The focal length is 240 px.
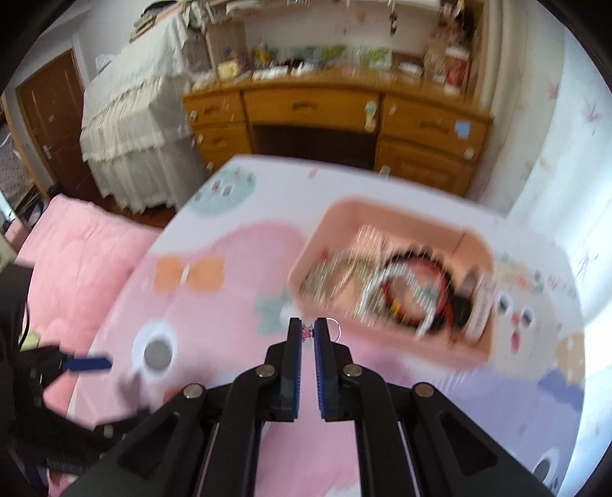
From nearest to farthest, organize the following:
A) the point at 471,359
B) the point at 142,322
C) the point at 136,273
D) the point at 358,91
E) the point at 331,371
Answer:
the point at 331,371
the point at 471,359
the point at 142,322
the point at 136,273
the point at 358,91

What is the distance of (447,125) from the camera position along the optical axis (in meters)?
0.509

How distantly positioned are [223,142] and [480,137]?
99.4 centimetres

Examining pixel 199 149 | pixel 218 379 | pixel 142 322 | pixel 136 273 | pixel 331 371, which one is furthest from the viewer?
pixel 199 149

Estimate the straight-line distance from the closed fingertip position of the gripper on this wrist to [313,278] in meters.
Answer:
0.092

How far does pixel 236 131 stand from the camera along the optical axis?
0.831 meters

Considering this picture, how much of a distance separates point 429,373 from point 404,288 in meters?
0.089

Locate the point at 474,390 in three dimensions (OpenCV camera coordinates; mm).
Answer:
(157, 119, 153)

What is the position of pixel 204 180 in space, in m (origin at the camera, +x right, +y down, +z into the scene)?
(-0.584, -0.470, 1.183)

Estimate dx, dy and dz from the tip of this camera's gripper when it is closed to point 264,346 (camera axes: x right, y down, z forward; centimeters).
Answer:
(-3.9, 4.0, 7.2)

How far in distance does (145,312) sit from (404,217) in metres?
0.316

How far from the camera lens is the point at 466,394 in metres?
0.153

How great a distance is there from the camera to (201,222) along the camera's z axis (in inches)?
12.01

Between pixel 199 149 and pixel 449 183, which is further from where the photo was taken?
pixel 199 149

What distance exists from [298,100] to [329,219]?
64.6 cm

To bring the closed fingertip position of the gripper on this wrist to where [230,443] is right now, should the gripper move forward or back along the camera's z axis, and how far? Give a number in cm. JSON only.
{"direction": "back", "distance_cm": 8.8}

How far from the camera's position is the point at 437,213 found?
28.2 centimetres

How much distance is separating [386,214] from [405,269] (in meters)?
0.067

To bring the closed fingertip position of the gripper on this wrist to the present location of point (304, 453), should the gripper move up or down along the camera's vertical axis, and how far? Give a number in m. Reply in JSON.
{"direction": "down", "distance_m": 0.117}

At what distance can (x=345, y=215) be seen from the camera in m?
0.247

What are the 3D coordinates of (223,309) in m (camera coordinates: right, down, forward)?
(-0.085, 0.047, 0.226)

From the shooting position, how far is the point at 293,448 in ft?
0.480

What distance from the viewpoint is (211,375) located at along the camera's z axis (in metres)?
0.187

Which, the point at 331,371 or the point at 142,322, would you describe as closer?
the point at 331,371

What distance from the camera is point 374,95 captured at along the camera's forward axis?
538 millimetres

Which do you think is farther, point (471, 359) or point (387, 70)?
point (387, 70)

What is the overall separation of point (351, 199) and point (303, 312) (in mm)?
127
